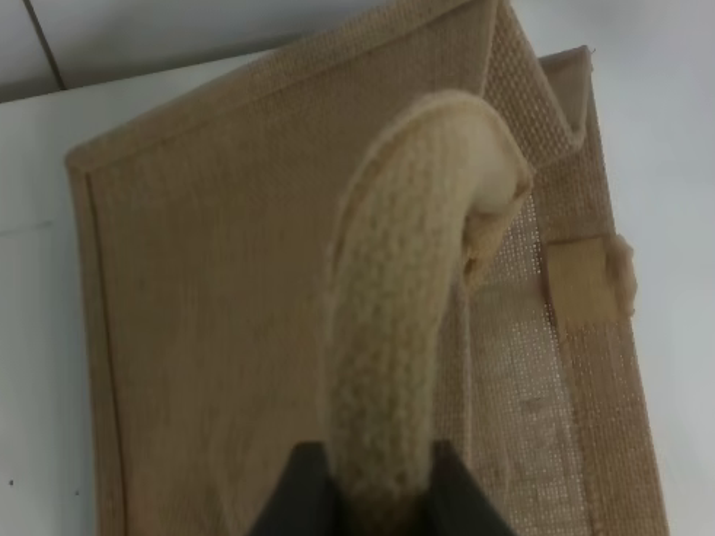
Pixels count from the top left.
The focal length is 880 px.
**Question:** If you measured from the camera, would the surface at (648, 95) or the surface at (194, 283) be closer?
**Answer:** The surface at (194, 283)

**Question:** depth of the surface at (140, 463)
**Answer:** 45.6 cm

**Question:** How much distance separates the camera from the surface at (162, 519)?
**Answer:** 44.6 cm

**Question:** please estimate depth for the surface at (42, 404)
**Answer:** 47.2 cm

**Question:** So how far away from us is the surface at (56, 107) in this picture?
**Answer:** 51.2 cm

